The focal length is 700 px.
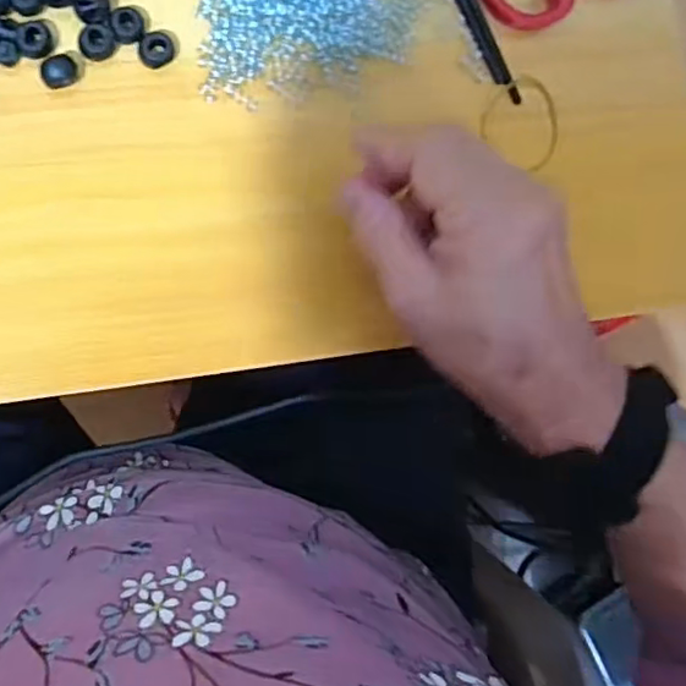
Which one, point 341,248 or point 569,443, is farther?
point 341,248

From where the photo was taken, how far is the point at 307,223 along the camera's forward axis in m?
0.34

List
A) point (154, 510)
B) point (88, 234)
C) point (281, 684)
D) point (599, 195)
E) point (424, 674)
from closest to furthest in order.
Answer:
point (281, 684) → point (424, 674) → point (88, 234) → point (154, 510) → point (599, 195)

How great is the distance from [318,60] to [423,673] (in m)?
0.27

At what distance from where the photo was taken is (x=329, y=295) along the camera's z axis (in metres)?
0.34

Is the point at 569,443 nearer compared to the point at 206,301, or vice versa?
the point at 569,443

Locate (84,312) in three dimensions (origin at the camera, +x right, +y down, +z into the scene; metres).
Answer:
(-0.122, -0.015, 0.319)

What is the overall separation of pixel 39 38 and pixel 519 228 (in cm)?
22.9

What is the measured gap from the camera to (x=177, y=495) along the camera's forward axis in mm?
360

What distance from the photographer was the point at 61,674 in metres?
0.26

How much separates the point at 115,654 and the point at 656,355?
0.91 metres

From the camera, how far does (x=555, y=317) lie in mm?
290

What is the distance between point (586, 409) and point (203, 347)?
0.17 metres

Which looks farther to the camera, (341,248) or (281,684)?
(341,248)

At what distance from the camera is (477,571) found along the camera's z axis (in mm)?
472

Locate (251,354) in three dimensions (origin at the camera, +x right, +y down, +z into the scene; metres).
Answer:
(-0.046, 0.004, 0.343)

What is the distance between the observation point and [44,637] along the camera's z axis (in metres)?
0.27

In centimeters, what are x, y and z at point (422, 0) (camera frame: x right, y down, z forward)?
(4.1, -18.0, 35.9)

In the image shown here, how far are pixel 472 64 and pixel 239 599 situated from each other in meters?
0.28

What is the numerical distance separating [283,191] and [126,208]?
7.6 cm

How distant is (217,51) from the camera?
1.065 ft

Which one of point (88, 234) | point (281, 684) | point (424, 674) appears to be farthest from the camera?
point (88, 234)

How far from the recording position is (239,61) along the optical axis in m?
0.33
